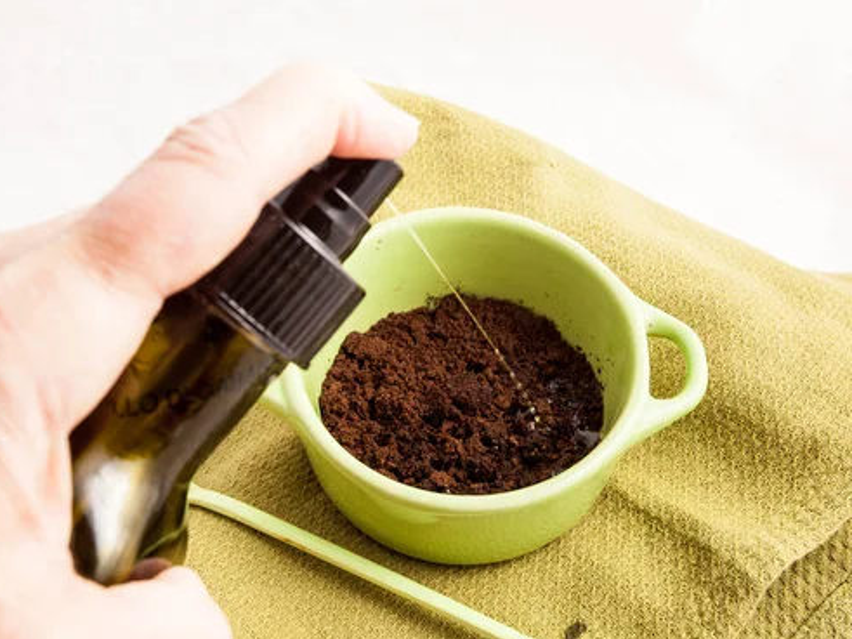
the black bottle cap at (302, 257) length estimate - 43 mm
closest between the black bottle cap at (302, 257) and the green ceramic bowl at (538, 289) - The black bottle cap
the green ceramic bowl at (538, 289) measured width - 98 mm
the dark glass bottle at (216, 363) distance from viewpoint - 364 mm
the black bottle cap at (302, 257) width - 28 mm
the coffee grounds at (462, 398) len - 77 mm
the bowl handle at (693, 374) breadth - 16 mm
